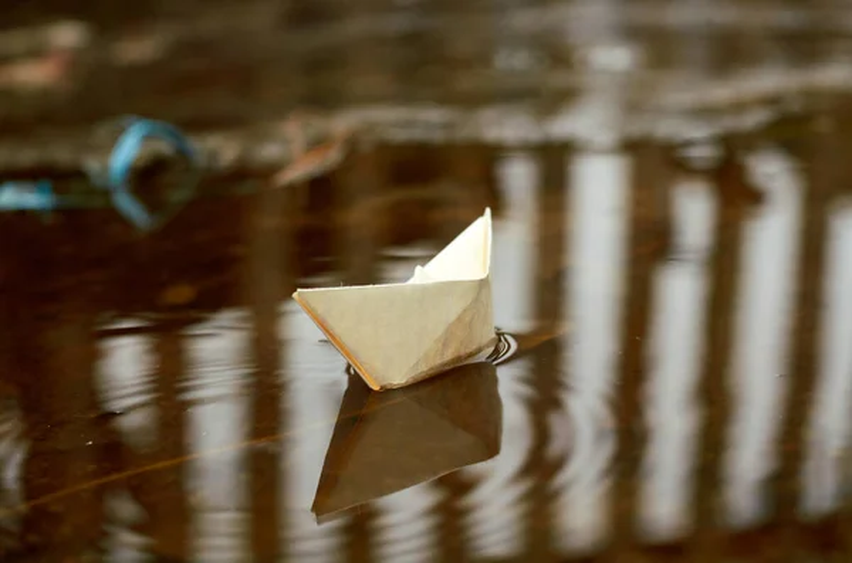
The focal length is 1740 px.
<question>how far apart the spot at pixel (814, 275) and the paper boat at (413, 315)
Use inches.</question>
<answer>About 12.1 inches apart.</answer>
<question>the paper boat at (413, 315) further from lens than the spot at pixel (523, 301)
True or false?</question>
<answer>False</answer>
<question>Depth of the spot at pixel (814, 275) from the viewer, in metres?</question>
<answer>It's 1.106 metres away.</answer>
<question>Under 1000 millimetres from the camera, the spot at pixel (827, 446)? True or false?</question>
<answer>True</answer>
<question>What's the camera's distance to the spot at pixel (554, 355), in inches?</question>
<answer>I'd estimate 38.9 inches.</answer>
